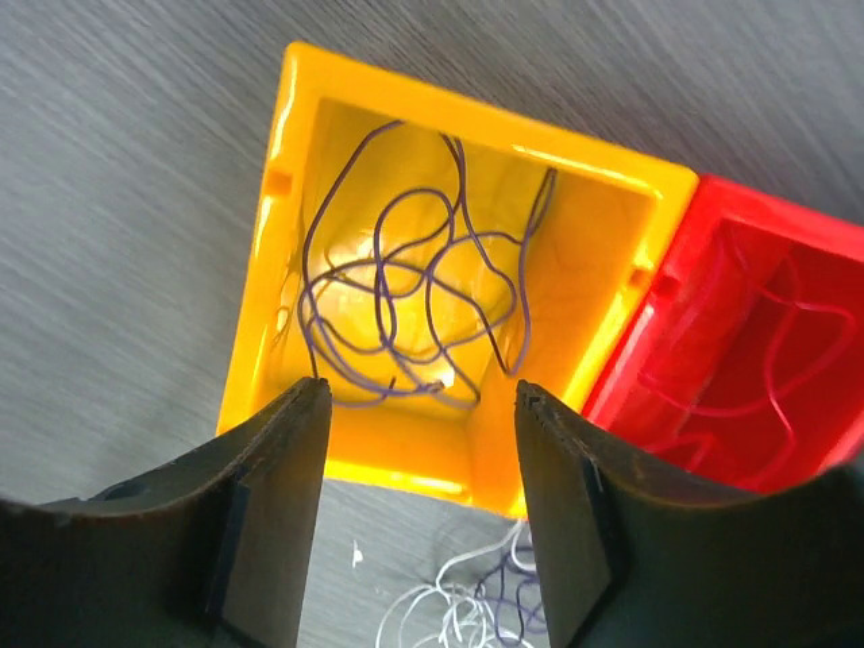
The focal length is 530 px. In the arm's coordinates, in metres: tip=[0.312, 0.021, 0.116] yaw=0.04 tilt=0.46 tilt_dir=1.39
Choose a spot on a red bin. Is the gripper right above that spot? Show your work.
Red bin: pixel (733, 377)
Spot straight below the gripper: (399, 276)
Error right in the image ~ 0.166 m
Error up in the image ~ -0.054 m
Image right, in the arm's axes = (cos(yaw), sin(yaw)) = (cos(0.04), sin(0.04)) = (0.999, 0.040)
Image up, in the arm's axes = (-sin(yaw), cos(yaw)) = (-0.040, 0.999)
Move = error right * image right + error up * image up = 0.166 * (0.999, 0.040) + (-0.054) * (-0.040, 0.999) = (0.168, -0.047) m
New position = tip + move = (0.312, 0.021) + (0.168, -0.047) = (0.480, -0.026) m
Length of the move = sqrt(0.168**2 + (-0.047)**2) = 0.174 m
Lined up (within 0.02 m)? 0.174 >= 0.02, so no
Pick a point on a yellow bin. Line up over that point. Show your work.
Yellow bin: pixel (601, 239)
Spot straight below the gripper: (399, 276)
Error right in the image ~ 0.066 m
Error up in the image ~ 0.030 m
Image right, in the arm's axes = (cos(yaw), sin(yaw)) = (cos(0.04), sin(0.04)) = (0.999, 0.040)
Image up, in the arm's axes = (-sin(yaw), cos(yaw)) = (-0.040, 0.999)
Move = error right * image right + error up * image up = 0.066 * (0.999, 0.040) + 0.030 * (-0.040, 0.999) = (0.065, 0.033) m
New position = tip + move = (0.312, 0.021) + (0.065, 0.033) = (0.377, 0.054) m
Length of the move = sqrt(0.065**2 + 0.033**2) = 0.073 m
Lined up before moving (within 0.02 m)? 0.073 >= 0.02, so no
